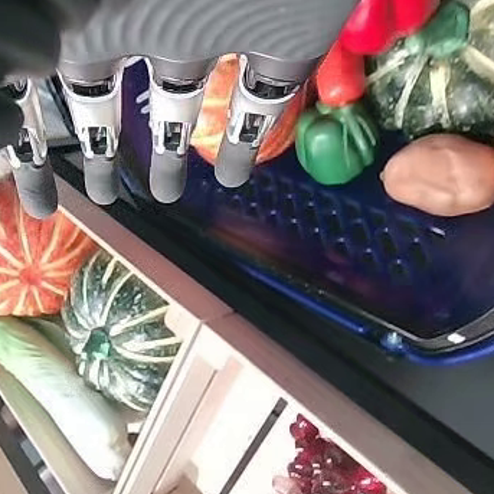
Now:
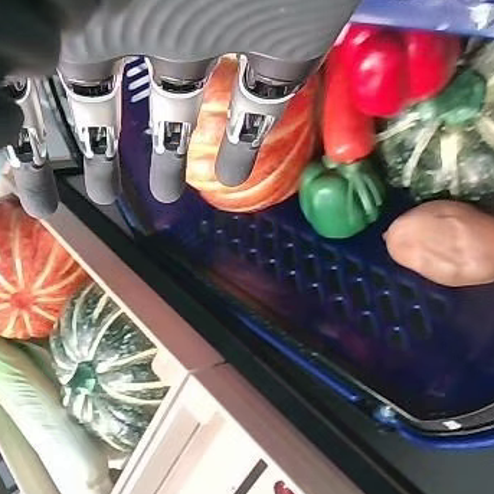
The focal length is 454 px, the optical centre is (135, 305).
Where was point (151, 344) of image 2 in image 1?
[162, 301]
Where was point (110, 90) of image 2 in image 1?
on the gripper
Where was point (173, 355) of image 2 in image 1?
[184, 307]
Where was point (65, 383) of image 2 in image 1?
[80, 351]
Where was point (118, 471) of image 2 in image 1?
[138, 432]
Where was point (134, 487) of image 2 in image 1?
[154, 442]
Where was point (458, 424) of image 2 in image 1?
[462, 336]
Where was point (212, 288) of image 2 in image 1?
[216, 244]
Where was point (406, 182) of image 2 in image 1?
[399, 122]
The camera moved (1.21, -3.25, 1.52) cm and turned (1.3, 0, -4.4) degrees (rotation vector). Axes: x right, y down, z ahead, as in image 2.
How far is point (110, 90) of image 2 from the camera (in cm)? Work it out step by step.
Same point in image 1: it moves with the camera, so can't triangulate
Estimated depth ≈ 13.3 cm
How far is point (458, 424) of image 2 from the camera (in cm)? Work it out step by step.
Same point in image 1: (462, 336)
Lens distortion: small
Corrected for the turn = (462, 336) rotated by (-1.3, 0, 4.4) degrees = (459, 371)
Shift in y = 371 - 424 = -53 px
Pixels from centre = 371 - 305 = 66 px
Depth = (focal length · move down - pixels from centre · move ahead) / shift = (454 · (-3.25) - 66 · 1.52) / (-53) = (-1475.5 - 100.32) / (-53) = -1575.82 / (-53) = 29.7 cm
